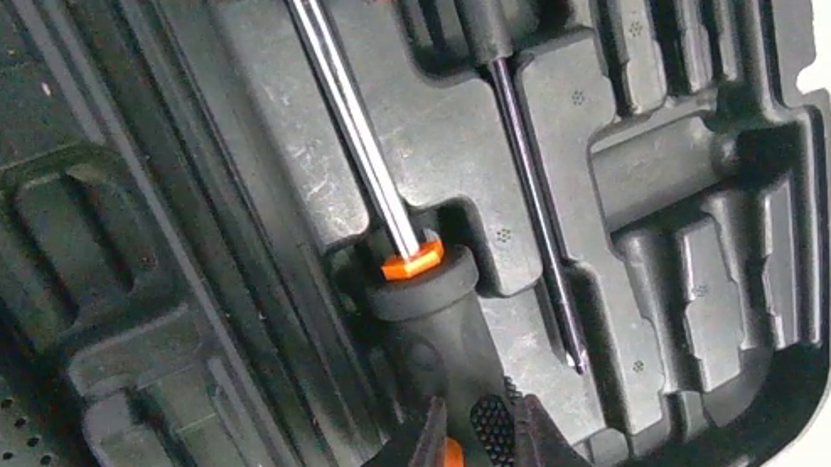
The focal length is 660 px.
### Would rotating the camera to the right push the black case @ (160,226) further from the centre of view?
Yes.

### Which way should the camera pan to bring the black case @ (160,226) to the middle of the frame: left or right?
Left.

